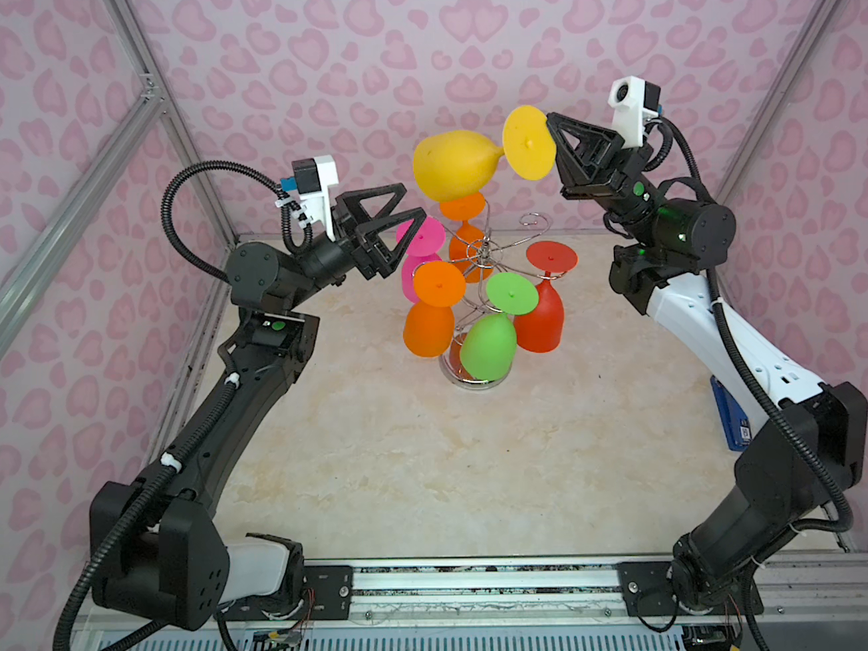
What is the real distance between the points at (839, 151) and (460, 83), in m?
0.681
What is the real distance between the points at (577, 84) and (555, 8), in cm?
15.4
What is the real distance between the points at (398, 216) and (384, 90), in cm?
52.0
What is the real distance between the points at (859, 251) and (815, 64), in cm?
35.2
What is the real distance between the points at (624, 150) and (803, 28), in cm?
64.3
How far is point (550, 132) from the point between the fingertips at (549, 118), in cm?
1.4
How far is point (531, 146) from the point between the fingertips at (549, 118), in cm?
3.8
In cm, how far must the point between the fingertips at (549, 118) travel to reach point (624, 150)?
9.1
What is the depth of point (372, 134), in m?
1.052
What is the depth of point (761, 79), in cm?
96.1
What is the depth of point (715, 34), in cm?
90.3
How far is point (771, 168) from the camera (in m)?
1.032
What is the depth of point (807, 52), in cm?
88.9
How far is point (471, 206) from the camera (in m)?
0.817
